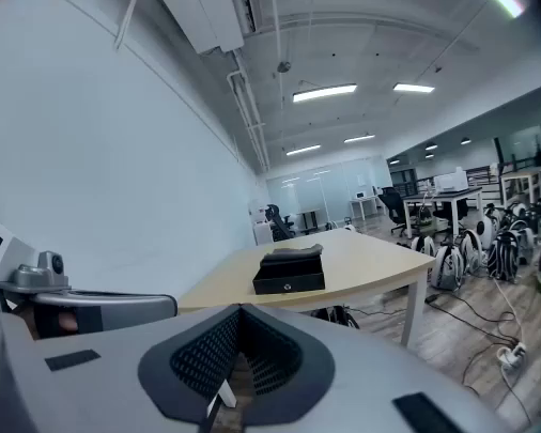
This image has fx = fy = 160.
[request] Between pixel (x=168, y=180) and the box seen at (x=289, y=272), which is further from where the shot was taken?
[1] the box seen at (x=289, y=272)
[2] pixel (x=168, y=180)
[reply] [2]
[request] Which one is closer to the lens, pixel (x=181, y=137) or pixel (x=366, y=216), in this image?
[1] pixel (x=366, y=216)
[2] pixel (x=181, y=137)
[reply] [2]
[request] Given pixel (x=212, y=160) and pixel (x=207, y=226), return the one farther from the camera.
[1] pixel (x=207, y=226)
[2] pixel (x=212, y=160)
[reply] [2]
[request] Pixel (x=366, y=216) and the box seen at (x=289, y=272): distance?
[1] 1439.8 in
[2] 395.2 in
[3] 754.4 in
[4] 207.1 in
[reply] [4]
